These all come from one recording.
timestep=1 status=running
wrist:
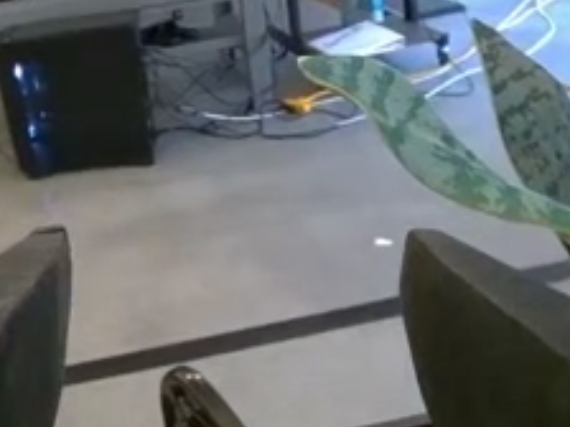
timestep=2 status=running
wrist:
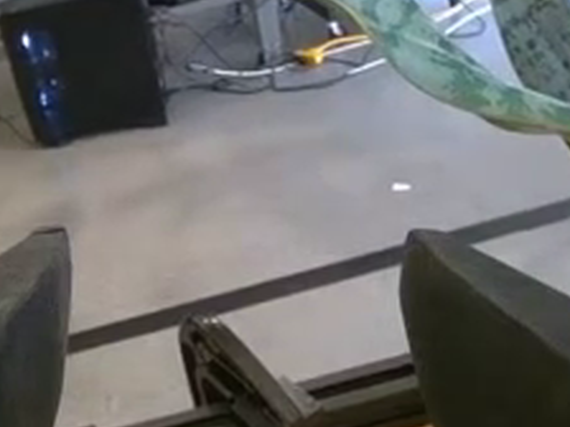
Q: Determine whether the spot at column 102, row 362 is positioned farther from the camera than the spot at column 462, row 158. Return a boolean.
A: false
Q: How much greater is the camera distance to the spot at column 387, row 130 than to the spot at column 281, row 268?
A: roughly 0.53m
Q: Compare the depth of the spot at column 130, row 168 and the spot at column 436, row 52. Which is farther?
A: the spot at column 130, row 168
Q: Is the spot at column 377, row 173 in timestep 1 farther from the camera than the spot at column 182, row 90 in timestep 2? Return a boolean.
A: false
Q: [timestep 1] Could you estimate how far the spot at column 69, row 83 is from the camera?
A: roughly 2.76m
